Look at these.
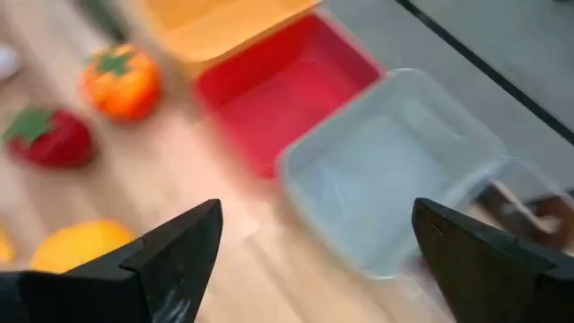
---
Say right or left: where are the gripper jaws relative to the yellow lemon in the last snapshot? Right
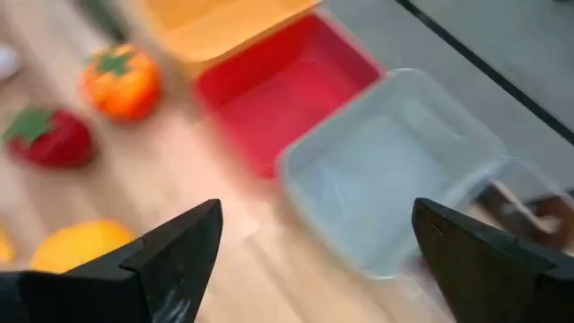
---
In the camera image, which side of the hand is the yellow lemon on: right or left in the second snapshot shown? Left
